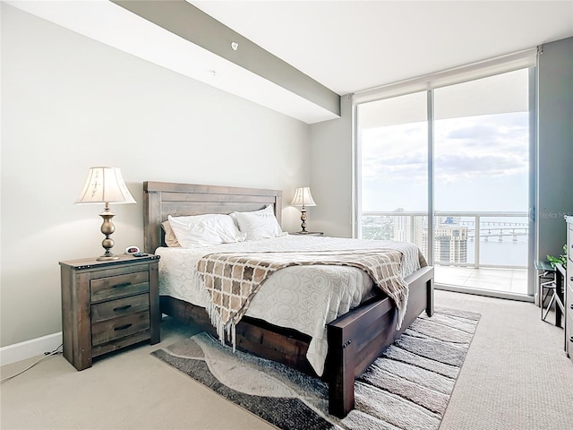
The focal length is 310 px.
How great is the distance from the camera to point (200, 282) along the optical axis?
2.29m

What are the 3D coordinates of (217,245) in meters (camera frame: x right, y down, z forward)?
(-0.66, 0.29, 2.90)

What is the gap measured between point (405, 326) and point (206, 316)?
1522 mm

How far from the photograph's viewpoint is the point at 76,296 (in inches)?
79.0

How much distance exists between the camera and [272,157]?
15.0 feet

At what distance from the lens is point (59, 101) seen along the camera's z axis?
240 centimetres

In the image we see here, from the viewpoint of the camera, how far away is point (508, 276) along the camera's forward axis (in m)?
4.50

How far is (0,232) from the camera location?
212 cm

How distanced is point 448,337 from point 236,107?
134 inches

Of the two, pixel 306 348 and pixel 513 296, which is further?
pixel 513 296

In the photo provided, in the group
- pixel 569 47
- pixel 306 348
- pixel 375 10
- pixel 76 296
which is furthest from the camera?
pixel 569 47

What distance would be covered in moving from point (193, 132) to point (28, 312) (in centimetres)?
219

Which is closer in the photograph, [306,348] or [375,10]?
[306,348]

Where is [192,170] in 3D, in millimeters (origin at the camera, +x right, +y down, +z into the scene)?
(-1047, -496, 3424)

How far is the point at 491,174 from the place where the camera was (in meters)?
4.20

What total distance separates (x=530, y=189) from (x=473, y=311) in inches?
63.4

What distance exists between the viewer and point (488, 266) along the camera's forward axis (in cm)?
491

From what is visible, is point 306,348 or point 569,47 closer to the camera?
point 306,348

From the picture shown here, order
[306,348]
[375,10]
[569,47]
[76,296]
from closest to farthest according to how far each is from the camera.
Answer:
1. [306,348]
2. [76,296]
3. [375,10]
4. [569,47]

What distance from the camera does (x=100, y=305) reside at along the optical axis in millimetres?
2125

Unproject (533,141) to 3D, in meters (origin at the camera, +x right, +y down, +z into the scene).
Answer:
(2.83, -0.85, 3.51)

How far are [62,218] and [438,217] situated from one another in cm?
485

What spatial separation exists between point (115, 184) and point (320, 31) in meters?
2.39
